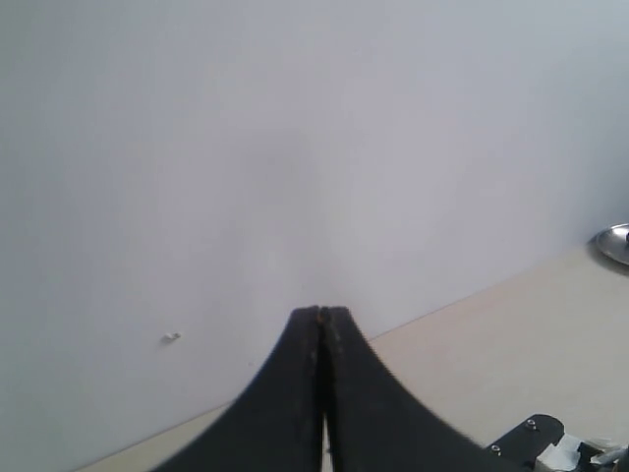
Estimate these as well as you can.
By my estimate, the spot at x=486, y=383 is 62.6cm from the camera.
The actual distance between the spot at x=533, y=47 and the spot at x=486, y=383 is close to 47.4cm.
The distance from the camera to the spot at x=437, y=308 is 79.0cm.
The spot at x=628, y=201 has a depth from the camera of 96.6cm.
The distance between the lens and the spot at x=533, y=47 is 70.6cm.
